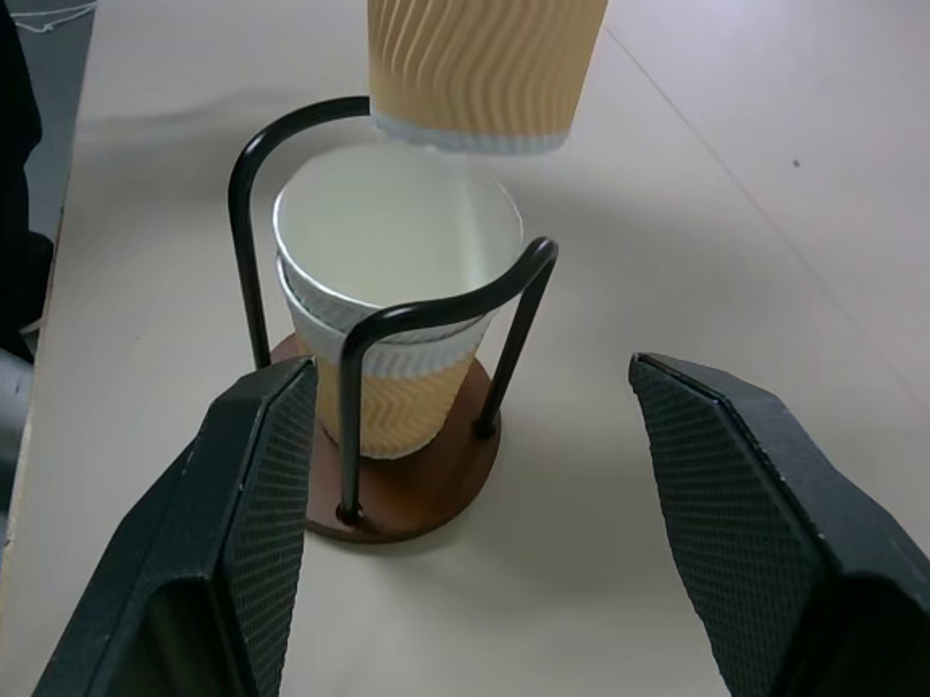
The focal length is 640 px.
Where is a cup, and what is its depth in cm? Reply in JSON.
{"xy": [485, 10], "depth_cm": 13.7}
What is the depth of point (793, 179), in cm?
39.9
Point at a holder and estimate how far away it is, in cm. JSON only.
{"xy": [420, 491], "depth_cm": 23.8}
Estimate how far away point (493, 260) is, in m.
0.189
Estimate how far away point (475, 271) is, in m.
0.195
